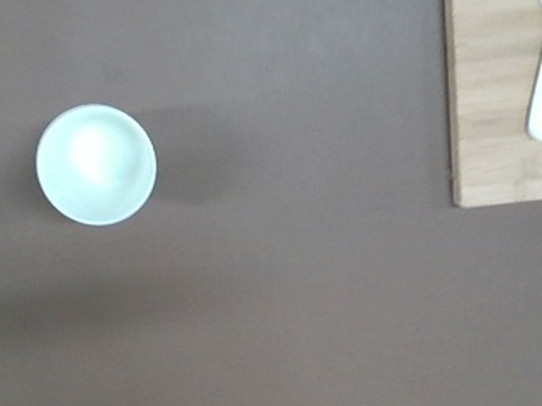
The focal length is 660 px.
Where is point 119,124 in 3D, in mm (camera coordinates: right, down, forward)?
(-106, -55, 457)

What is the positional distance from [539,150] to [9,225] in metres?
0.416

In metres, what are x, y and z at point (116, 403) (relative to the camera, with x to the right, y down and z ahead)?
(-0.127, 0.165, 0.533)

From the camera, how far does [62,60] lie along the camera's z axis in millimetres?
482

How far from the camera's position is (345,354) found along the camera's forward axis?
549 mm

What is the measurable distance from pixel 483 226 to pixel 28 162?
0.365m

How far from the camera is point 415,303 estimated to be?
1.799 ft

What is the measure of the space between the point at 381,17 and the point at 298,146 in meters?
0.116

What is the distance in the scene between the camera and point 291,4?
19.47 inches

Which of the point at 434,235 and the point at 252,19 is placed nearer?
the point at 252,19

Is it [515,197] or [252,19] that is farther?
[515,197]

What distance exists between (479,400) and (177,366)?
0.262 metres

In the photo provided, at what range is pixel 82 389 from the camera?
0.528 meters

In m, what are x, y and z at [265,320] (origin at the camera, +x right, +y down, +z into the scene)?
(-0.004, 0.095, 0.536)

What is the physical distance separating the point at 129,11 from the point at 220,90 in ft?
0.289

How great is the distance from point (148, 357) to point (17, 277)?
12.2 cm

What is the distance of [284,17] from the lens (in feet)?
1.626

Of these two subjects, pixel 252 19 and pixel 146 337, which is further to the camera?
pixel 146 337

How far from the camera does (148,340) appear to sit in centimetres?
52.7

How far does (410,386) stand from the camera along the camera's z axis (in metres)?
0.561

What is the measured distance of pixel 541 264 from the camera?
0.555 m
